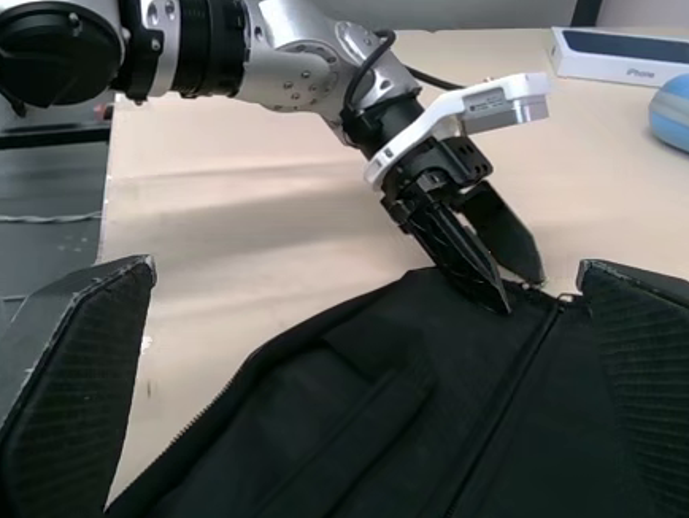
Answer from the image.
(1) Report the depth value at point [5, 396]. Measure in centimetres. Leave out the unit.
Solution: 6.1
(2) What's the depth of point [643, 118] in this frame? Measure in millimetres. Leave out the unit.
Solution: 632
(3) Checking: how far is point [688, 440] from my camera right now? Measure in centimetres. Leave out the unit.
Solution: 7.7
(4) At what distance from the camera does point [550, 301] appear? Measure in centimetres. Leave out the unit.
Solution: 38.6
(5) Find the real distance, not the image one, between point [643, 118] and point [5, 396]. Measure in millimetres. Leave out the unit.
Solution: 682
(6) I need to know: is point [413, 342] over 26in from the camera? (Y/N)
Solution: N
